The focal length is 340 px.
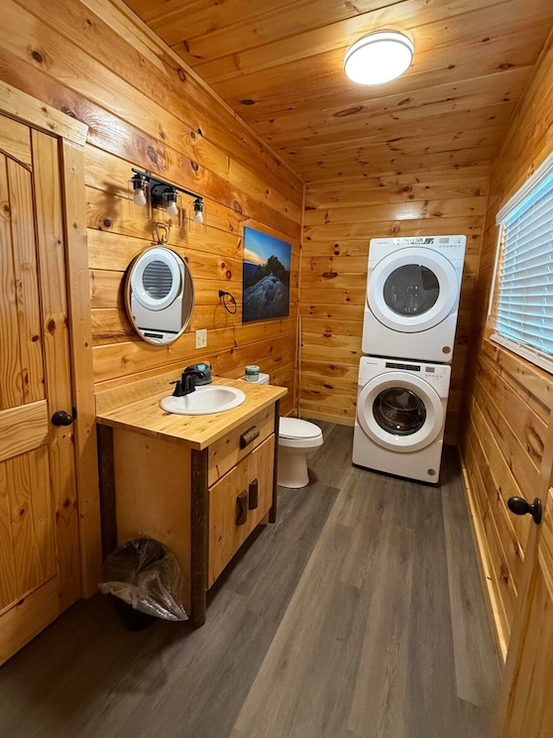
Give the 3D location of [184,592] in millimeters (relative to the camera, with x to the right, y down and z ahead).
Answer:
(-374, 894, 1414)

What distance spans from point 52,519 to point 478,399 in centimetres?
251

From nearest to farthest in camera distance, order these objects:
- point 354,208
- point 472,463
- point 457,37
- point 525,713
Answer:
point 525,713 → point 457,37 → point 472,463 → point 354,208

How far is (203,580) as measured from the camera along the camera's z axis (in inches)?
54.5

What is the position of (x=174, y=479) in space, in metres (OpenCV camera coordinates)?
(-0.40, 0.43, 1.34)

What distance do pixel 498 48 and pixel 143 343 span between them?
2.11 m

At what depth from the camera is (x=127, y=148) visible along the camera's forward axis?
1.36 m

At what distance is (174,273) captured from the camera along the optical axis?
171 centimetres

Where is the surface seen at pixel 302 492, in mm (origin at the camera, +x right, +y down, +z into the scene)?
(174, 834, 2388)

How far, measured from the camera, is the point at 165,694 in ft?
3.91

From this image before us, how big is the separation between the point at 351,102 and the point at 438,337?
157 cm

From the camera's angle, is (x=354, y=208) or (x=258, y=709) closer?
(x=258, y=709)

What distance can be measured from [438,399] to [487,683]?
1445mm

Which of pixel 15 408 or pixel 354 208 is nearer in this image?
pixel 15 408

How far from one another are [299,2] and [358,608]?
8.27 feet

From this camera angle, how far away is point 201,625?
1.43 metres

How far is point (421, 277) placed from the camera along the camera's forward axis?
2392 millimetres

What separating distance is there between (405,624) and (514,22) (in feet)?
8.26

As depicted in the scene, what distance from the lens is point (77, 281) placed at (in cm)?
124

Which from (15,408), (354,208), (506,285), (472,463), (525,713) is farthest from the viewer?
(354,208)

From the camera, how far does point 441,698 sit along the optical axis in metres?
1.25

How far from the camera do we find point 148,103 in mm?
1424

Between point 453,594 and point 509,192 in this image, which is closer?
point 453,594
